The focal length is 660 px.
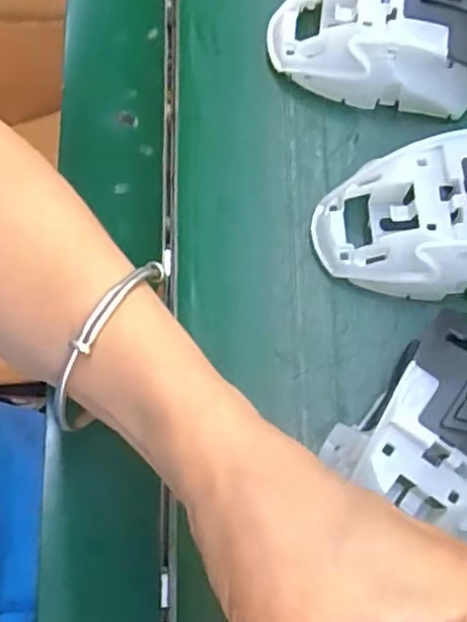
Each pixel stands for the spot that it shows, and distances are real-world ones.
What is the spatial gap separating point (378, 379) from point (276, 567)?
0.134 metres

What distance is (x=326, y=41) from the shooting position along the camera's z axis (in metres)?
0.307

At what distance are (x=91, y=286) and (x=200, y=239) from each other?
93mm

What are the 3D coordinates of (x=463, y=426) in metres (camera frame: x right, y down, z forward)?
(0.083, 0.042, 0.239)

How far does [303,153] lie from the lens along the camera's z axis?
316 mm

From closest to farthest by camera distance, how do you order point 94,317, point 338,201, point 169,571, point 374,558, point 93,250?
point 374,558 < point 94,317 < point 93,250 < point 169,571 < point 338,201

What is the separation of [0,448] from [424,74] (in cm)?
31.4

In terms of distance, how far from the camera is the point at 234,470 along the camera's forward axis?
180 millimetres

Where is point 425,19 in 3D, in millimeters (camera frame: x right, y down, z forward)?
(83, -124, 294)

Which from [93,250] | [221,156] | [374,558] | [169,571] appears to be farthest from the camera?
[221,156]

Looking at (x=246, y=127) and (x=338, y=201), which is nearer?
(x=338, y=201)

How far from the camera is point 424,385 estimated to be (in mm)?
250

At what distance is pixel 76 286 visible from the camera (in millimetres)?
229

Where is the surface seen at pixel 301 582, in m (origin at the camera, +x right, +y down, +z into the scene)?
(0.017, 0.068, 0.161)

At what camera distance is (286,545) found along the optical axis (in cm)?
16.6

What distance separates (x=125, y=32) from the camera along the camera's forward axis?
33.7cm

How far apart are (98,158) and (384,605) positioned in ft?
0.765

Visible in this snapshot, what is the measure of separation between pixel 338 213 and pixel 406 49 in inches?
3.01

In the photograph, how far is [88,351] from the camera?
21.8 centimetres

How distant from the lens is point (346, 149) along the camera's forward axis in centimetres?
31.6

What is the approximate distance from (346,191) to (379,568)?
0.558 feet

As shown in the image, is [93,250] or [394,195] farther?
[394,195]

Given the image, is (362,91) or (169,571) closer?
(169,571)
